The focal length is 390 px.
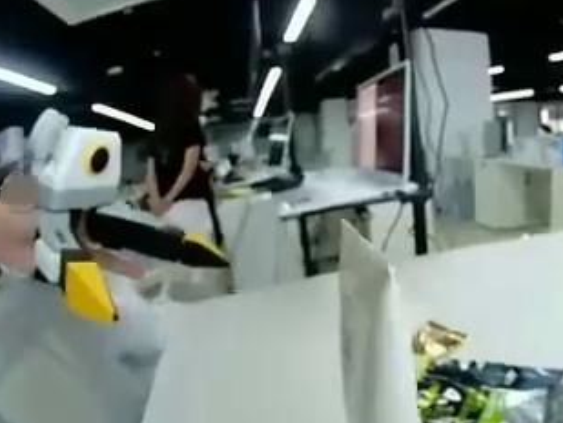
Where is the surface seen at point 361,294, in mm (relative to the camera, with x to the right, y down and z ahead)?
(23, 24, 110)

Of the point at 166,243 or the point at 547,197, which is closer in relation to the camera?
the point at 166,243

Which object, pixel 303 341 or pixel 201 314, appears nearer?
pixel 303 341

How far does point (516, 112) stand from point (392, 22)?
539.1cm

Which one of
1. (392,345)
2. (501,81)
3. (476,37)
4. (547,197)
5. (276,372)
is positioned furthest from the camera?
(501,81)

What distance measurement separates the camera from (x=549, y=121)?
4419 millimetres

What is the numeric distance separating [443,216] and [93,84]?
193.93 inches

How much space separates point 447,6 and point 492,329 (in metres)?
4.471

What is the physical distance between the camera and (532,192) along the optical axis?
309.5cm

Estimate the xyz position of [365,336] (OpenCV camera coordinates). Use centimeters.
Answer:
(2.4, 3.7, 10.8)

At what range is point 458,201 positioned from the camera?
156.75 inches

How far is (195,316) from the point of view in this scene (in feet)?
1.930

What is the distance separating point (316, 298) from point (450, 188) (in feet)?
12.973

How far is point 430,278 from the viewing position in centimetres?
58.1

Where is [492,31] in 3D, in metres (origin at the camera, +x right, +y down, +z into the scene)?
(2.623, -2.593, 4.279)

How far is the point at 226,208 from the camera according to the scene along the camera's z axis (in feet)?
6.470

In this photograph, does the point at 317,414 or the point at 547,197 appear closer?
the point at 317,414

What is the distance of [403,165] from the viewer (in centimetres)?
69.7

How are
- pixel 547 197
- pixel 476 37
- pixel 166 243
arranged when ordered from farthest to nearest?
pixel 476 37 → pixel 547 197 → pixel 166 243

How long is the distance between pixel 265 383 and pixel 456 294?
1.006 ft

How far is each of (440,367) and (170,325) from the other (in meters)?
0.409

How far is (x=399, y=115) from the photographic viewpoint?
0.708 meters

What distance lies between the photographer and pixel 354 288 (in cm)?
11.6
